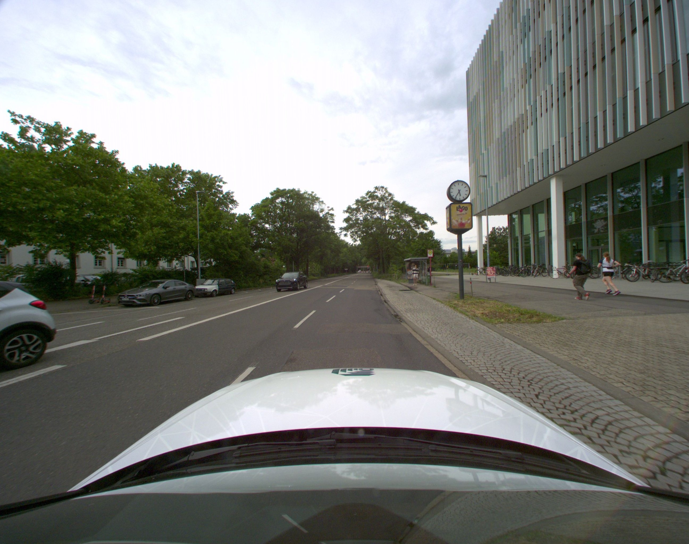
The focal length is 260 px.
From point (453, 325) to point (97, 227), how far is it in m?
20.3

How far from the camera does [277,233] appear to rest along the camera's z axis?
1723 inches

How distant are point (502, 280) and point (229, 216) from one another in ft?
94.9

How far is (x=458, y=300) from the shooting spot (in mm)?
11181

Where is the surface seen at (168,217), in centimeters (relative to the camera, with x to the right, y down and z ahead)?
(-1906, -550, 2722)

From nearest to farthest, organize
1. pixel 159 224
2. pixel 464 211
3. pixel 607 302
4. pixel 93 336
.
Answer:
pixel 93 336, pixel 607 302, pixel 464 211, pixel 159 224

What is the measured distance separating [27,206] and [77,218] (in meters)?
1.81

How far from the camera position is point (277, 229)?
4054 cm

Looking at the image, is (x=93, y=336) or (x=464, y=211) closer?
(x=93, y=336)

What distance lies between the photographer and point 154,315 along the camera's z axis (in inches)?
414

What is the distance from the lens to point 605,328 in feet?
18.2

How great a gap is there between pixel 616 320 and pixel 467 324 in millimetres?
3327

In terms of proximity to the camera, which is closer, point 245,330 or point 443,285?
point 245,330

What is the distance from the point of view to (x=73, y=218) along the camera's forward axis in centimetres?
1436

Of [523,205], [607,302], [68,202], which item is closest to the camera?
[607,302]

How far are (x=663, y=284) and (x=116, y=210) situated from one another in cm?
2957

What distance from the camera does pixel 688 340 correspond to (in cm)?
444

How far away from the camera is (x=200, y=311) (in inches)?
427

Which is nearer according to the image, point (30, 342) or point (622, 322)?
point (30, 342)

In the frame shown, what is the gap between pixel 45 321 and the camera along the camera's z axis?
4.75m

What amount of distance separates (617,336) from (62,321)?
10765 millimetres

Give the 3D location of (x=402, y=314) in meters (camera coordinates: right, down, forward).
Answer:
(1.93, 1.57, 9.26)

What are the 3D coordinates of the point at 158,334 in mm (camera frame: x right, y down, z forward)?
(-4942, 1620, 6667)
